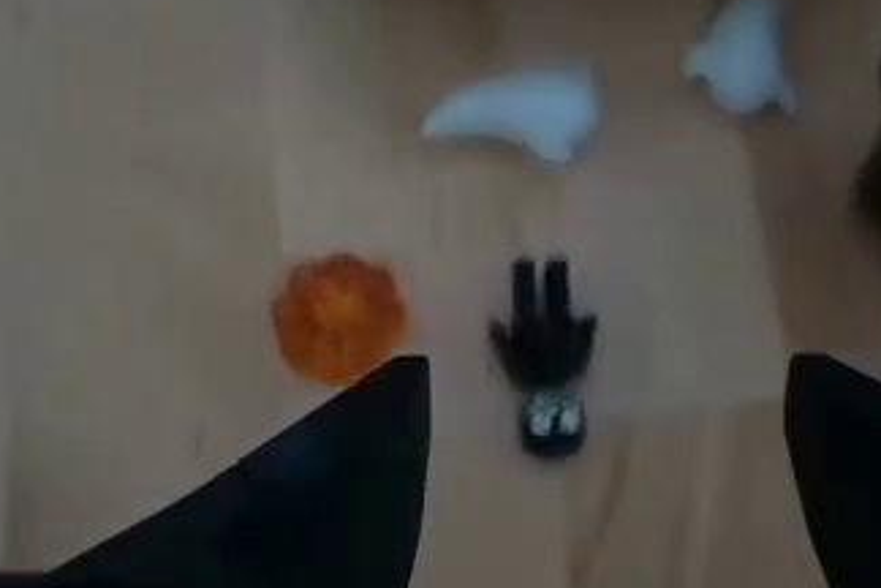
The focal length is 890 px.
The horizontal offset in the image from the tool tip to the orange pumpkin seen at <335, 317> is 0.044 meters to the left.
